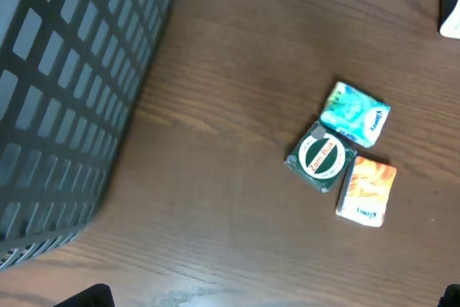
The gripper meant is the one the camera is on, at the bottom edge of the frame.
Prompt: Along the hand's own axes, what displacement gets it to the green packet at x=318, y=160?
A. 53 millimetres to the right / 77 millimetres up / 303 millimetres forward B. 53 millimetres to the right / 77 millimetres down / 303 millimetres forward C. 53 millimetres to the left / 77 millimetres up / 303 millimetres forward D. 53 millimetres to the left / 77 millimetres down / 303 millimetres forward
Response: B

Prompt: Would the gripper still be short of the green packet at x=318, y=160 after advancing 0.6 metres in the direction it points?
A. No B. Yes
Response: A

